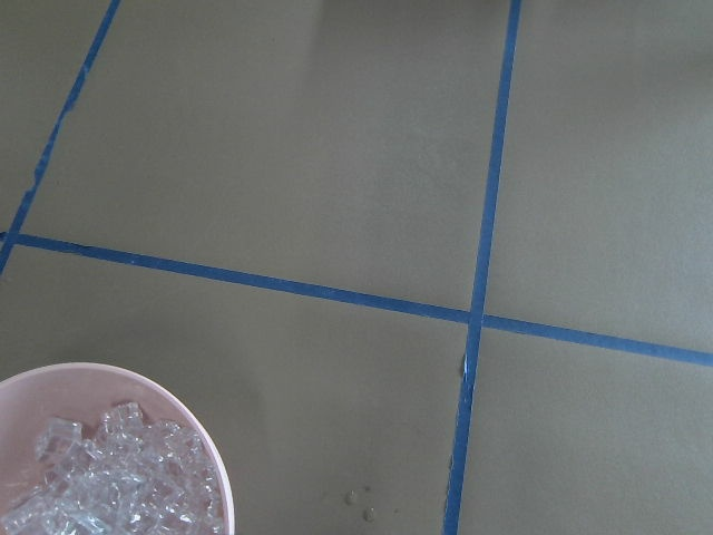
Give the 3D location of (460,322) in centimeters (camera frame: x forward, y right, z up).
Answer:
(41.3, 8.2, -4.6)

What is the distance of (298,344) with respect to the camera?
1.349 feet

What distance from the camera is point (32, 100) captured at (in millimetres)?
493

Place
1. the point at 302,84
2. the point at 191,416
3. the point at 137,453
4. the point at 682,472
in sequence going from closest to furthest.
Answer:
the point at 191,416 → the point at 137,453 → the point at 682,472 → the point at 302,84

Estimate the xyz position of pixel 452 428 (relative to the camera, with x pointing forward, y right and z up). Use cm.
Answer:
(38.8, 7.1, -12.2)

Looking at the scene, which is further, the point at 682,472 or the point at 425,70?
the point at 425,70

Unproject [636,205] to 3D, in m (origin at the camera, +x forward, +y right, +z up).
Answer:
(0.442, 0.239, 0.052)

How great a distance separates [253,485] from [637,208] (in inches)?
15.15

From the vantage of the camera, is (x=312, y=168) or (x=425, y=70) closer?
(x=312, y=168)

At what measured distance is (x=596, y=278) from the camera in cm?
42.2

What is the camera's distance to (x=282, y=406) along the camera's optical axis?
0.396 m

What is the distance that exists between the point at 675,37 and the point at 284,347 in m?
0.473

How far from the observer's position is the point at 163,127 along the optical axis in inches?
18.87

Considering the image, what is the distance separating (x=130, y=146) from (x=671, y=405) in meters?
0.503

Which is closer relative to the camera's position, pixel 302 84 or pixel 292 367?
pixel 292 367

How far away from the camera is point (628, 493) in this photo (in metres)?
0.371

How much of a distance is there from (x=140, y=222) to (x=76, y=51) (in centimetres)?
20.7

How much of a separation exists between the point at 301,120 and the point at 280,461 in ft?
0.971

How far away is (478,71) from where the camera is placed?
490 millimetres

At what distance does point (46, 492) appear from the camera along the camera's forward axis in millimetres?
345

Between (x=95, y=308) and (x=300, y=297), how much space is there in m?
0.170

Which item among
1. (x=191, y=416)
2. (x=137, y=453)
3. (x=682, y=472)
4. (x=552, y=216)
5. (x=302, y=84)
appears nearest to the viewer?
(x=191, y=416)

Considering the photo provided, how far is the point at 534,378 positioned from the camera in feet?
1.307
